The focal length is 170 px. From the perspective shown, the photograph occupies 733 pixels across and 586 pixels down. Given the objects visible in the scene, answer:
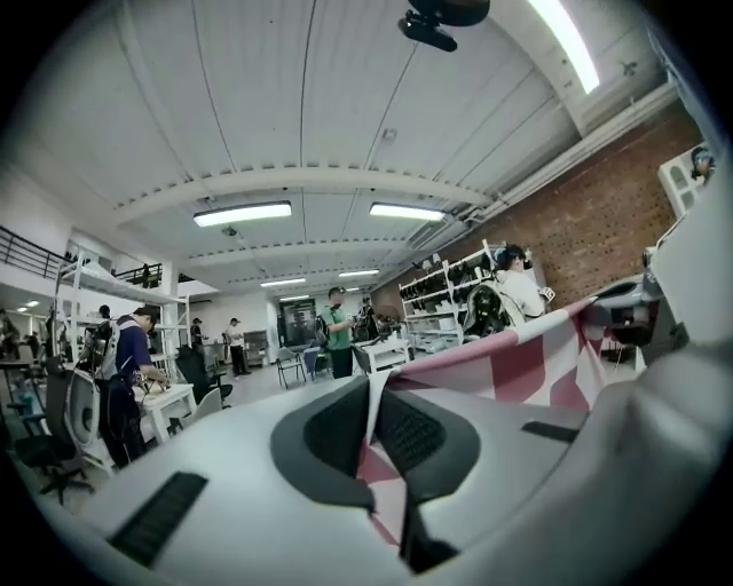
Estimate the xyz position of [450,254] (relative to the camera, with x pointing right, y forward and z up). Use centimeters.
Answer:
(196.6, 373.0, 85.8)

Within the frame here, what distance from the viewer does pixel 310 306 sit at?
483.2cm

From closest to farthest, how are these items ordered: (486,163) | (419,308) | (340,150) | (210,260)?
(340,150) < (486,163) < (210,260) < (419,308)

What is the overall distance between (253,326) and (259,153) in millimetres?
4493

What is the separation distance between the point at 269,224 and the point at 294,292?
2551 mm

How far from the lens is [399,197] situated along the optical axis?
242.7 cm

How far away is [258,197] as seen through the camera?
1.831 m

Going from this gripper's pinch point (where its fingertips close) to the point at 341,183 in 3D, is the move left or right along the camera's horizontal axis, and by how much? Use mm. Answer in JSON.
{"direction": "left", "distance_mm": 280}

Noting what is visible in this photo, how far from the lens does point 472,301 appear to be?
1179mm

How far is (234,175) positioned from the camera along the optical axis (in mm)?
1338

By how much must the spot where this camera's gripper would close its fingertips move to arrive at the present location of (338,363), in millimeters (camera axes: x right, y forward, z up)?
(-395, 2182, -957)

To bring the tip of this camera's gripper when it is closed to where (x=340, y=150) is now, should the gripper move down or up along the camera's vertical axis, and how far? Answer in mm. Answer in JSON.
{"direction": "up", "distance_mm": 1516}

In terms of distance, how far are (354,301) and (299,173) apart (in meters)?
3.689

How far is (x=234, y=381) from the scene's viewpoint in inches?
135.06

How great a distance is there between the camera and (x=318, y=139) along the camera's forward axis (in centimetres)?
129.3

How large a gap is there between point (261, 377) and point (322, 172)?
4664 mm

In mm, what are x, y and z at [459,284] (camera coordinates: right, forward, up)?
(1745, 2980, 131)

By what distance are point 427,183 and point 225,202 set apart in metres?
2.692

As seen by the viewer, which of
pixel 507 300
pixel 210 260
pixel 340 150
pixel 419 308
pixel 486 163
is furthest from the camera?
pixel 419 308

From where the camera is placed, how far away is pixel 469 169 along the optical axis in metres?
1.887

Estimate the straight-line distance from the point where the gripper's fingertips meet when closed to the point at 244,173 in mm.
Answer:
2221

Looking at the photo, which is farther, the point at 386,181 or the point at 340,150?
the point at 386,181

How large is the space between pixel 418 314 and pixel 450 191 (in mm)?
2962

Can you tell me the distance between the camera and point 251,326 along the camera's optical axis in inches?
172.17

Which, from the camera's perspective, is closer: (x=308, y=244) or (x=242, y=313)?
(x=308, y=244)

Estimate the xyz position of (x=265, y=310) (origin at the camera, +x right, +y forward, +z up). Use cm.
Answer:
(-291.9, 456.1, -56.0)
